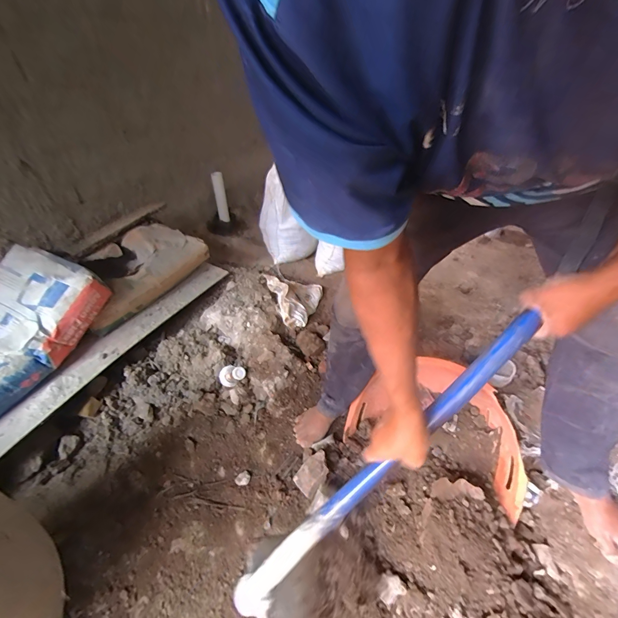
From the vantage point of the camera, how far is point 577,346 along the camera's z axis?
1.795ft

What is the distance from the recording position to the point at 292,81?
7.13 inches

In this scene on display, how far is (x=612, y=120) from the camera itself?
19.1 centimetres

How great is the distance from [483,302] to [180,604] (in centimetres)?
139.0

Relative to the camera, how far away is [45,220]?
1.085 meters

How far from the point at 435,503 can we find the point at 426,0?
79.4cm

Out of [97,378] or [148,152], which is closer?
[97,378]

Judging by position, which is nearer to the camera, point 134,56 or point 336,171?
point 336,171

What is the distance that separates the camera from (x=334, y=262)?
4.893ft

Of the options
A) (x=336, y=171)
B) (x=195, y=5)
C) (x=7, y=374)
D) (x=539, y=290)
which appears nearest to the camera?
(x=336, y=171)

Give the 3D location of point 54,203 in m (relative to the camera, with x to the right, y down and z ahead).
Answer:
(-0.890, -0.367, 1.089)

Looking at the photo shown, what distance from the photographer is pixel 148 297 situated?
114.2cm

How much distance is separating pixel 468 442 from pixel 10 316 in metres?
1.314

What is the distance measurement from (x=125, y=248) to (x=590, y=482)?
156.9 centimetres

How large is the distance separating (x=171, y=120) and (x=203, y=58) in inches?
12.68

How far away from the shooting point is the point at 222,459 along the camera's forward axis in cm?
88.9

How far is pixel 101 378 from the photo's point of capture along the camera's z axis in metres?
0.964

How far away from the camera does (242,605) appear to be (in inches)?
20.53

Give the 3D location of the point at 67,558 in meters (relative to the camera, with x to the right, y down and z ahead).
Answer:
(-0.519, 0.536, 0.669)

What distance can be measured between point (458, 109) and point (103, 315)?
3.681 feet

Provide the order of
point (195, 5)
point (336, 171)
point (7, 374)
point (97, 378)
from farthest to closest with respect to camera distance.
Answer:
point (195, 5), point (97, 378), point (7, 374), point (336, 171)

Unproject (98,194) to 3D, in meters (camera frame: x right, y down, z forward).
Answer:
(-0.814, -0.442, 1.206)
